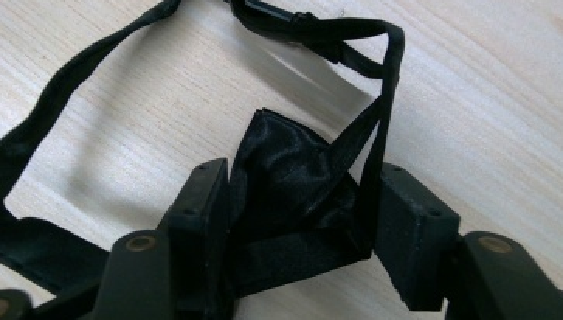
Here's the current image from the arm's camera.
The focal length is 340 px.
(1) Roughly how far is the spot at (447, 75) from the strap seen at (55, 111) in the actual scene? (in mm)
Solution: Approximately 139 millimeters.
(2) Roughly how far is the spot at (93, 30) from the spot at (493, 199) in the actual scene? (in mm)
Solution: Approximately 154 millimeters.
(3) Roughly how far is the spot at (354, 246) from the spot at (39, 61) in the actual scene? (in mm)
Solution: Approximately 126 millimeters.
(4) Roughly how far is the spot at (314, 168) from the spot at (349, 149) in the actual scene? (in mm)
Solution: Approximately 12 millimeters.
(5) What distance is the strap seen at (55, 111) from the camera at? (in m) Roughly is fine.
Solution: Approximately 0.12 meters.
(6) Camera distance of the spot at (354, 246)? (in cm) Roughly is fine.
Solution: Approximately 10 centimeters.
